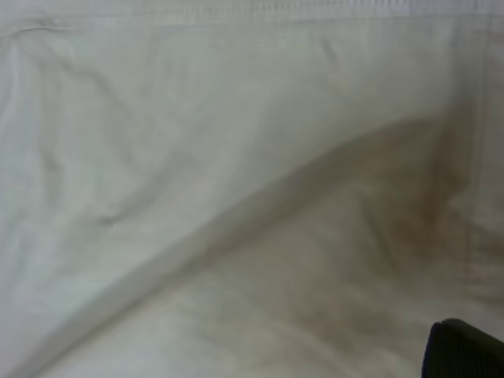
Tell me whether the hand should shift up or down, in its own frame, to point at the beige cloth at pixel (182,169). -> down
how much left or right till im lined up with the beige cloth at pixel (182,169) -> 1.1 cm left
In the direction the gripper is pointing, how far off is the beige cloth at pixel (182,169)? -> 14.7 cm
